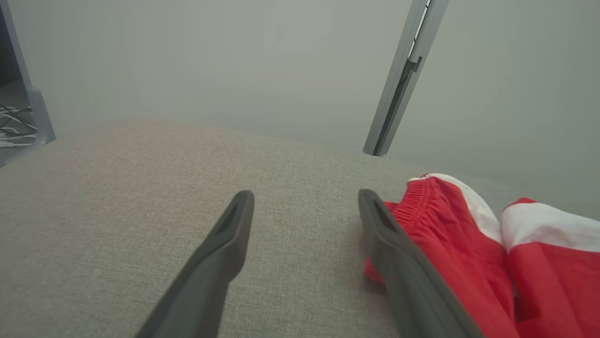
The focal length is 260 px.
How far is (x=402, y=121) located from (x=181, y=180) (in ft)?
1.882

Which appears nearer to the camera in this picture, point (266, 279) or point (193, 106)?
point (266, 279)

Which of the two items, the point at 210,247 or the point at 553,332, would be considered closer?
the point at 210,247

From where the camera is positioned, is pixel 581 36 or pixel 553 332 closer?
pixel 553 332

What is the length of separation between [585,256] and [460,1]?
1.861 feet

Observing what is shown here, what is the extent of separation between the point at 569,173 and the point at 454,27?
54.3 cm

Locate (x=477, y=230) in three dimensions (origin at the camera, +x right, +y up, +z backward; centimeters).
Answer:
(13.4, -4.6, -18.9)

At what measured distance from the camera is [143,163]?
0.297 metres

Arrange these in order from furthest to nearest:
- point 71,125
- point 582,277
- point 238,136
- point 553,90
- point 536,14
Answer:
point 71,125, point 553,90, point 536,14, point 238,136, point 582,277

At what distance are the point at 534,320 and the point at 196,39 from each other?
2.387 ft

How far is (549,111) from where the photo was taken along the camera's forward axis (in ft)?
2.008

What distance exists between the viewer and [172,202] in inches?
9.70

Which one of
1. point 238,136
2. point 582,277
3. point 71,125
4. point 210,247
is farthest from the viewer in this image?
point 71,125

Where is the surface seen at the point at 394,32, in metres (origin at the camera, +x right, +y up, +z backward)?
(0.206, 0.299, -0.571)

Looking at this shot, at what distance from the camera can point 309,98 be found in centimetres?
66.4

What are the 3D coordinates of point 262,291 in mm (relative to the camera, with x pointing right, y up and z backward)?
(-27, -86, -183)

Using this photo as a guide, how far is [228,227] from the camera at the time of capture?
85 mm

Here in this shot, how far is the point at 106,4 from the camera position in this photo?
1.983 feet

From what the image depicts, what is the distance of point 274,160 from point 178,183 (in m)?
0.121

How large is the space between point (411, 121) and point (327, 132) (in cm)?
21.7

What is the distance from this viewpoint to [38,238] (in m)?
0.196

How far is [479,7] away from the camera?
1.752 feet

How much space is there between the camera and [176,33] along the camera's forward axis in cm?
62.2
